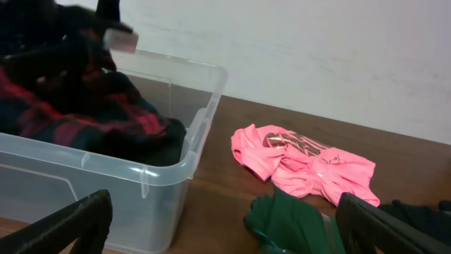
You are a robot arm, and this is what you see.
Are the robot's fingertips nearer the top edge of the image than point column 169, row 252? Yep.
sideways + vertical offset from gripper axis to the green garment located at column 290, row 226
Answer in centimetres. Right: 6.9 centimetres / down: 12.2 centimetres.
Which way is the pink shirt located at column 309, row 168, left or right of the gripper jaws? Right.
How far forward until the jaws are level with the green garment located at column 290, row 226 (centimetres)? 10.0 centimetres.
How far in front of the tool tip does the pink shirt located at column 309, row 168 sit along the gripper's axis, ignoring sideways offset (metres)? 0.215 metres.
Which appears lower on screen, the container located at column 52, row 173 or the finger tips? The finger tips.
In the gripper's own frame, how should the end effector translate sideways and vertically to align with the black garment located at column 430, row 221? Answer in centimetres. Right: 28.1 centimetres / down: 17.5 centimetres.
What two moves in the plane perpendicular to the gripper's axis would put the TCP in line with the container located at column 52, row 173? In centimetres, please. Left: 14.0 centimetres / down: 4.1 centimetres.
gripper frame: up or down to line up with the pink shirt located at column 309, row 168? Down.
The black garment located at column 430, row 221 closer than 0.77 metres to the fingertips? Yep.
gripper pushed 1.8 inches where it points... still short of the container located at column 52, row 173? Yep.
